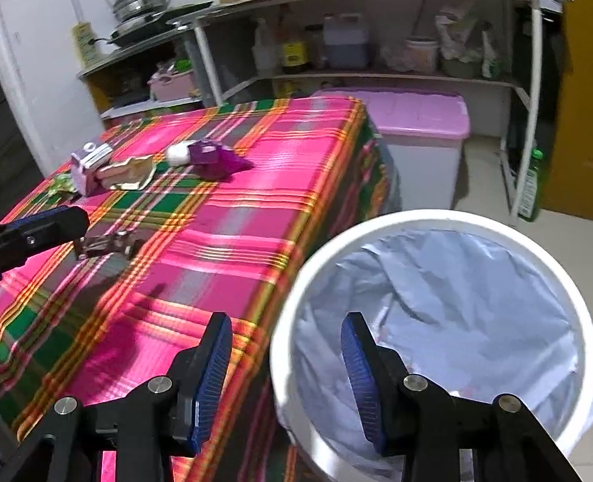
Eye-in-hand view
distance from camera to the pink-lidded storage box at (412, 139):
80.1 cm.
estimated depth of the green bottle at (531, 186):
80.8 cm.
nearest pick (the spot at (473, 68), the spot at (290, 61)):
The spot at (473, 68).
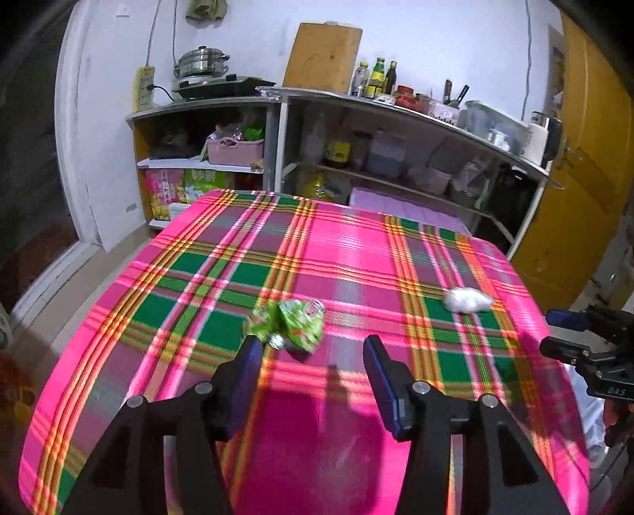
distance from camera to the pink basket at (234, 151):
76.0 cm.
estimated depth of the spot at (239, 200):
38.4 cm.
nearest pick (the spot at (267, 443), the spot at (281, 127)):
The spot at (267, 443).
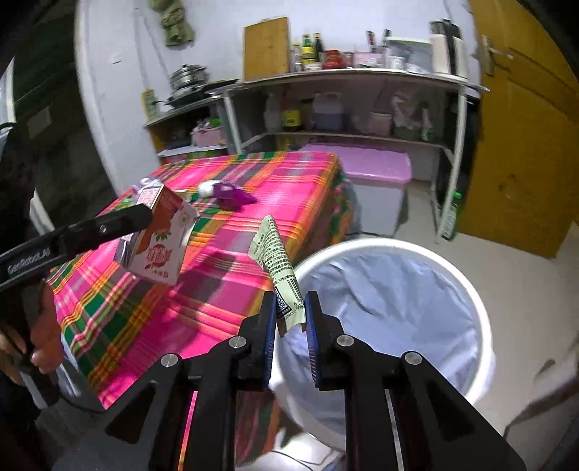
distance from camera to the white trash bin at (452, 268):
21.9 cm.
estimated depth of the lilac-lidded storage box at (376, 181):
78.0 cm.
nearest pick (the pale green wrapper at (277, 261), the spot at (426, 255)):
The pale green wrapper at (277, 261).
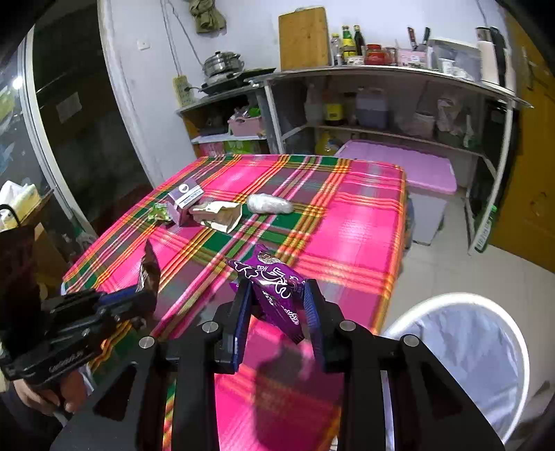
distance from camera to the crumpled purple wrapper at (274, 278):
10.7 cm.
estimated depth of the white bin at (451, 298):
17.5 cm.
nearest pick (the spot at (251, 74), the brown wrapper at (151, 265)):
The brown wrapper at (151, 265).
